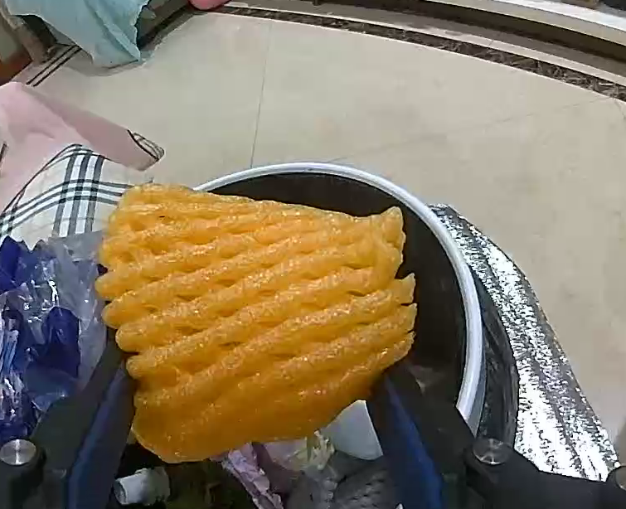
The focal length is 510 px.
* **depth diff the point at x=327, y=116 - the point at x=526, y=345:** 675 millimetres
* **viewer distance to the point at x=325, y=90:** 1215 millimetres
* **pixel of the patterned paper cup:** not in this picture
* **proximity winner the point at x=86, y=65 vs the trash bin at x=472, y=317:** the trash bin at x=472, y=317
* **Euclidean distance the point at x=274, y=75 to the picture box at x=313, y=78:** not visible
